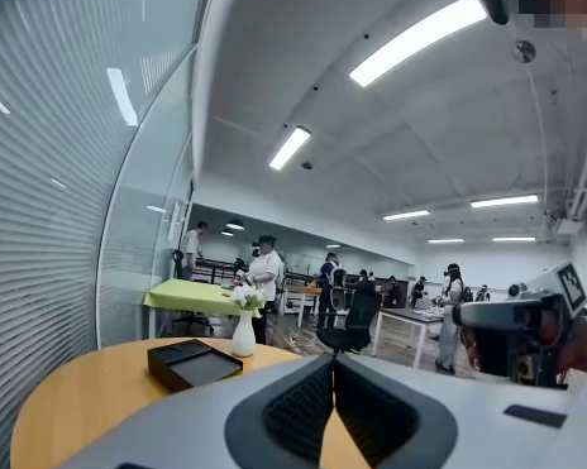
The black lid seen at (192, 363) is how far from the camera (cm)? 50.7 cm
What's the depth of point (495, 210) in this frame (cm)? 354.6 cm
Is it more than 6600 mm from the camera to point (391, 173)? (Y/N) N
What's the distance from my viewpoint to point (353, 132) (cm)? 330.1 cm
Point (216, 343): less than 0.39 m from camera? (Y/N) N
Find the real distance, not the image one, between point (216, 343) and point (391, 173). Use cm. 476.4 cm
